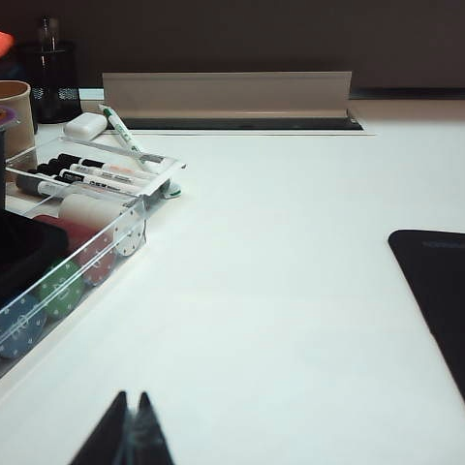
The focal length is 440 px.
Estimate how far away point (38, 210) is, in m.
0.393
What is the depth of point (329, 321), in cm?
29.8
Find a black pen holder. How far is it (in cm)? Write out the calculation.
Position in the image: (50, 68)
Edge pixels: (45, 51), (53, 122)
Apparent size = sqrt((53 - 45)**2 + (122 - 51)**2) = 71 px
Real size ~ 9.7 cm
Distance = focal length * real size / apparent size = 440 * 9.7 / 71 = 60.1 cm
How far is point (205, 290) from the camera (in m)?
0.328
